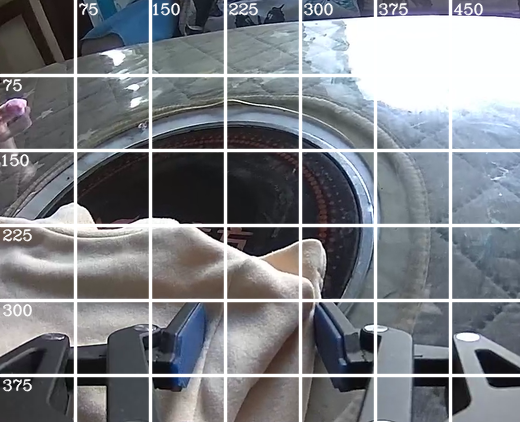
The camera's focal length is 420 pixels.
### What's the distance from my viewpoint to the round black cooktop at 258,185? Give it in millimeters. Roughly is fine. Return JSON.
{"estimate_mm": 253}

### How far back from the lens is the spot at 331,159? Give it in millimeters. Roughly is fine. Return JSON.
{"estimate_mm": 255}

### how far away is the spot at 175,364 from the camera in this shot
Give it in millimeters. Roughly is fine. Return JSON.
{"estimate_mm": 91}

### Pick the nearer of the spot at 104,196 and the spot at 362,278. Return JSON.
{"estimate": "spot at 362,278"}

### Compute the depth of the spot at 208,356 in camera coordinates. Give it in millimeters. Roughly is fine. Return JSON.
{"estimate_mm": 134}

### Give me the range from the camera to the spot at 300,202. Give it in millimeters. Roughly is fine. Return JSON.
{"estimate_mm": 233}

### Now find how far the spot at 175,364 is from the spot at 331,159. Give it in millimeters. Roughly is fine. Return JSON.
{"estimate_mm": 188}

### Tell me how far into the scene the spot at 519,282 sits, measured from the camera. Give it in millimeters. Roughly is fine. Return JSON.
{"estimate_mm": 156}

